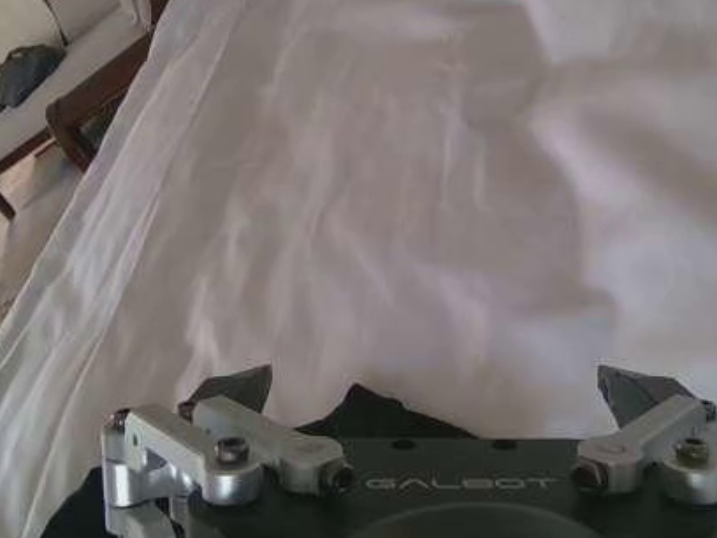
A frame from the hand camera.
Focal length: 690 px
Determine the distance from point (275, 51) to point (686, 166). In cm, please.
about 53.2 centimetres
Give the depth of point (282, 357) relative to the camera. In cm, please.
about 40.8 centimetres
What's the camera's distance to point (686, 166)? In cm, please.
about 29.2 centimetres
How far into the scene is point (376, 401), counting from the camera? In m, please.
about 0.335 metres
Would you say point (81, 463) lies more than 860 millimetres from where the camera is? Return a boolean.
false
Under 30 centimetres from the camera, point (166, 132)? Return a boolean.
false
